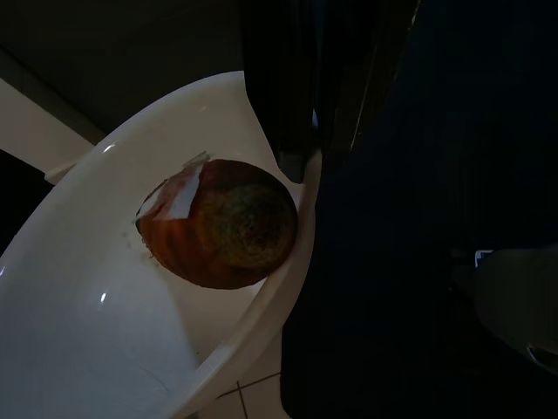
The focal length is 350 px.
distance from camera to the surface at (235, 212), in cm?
9.9
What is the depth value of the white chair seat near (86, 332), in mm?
167
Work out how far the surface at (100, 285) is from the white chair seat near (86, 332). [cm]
2.4
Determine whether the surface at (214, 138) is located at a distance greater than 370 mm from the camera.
Nope
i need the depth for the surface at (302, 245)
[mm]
105
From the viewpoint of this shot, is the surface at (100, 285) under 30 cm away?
Yep
